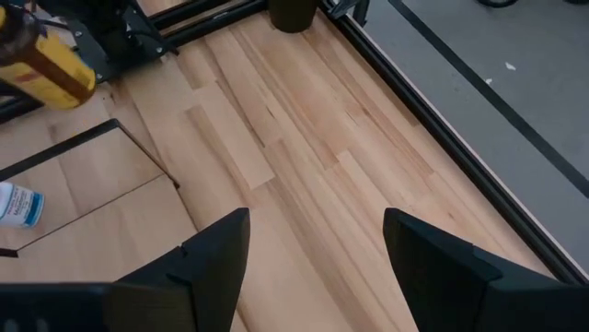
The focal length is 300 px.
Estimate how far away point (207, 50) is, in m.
0.548
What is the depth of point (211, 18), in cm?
55.6
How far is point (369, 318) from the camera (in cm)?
38.9
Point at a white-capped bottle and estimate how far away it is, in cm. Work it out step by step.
Location: (21, 201)
Edges: (22, 187), (22, 227)
Apparent size = 227 − 187 = 40 px
Real size ≈ 5.5 cm
Depth = focal length × real size ÷ apparent size = 300 × 5.5 ÷ 40 = 41.2 cm
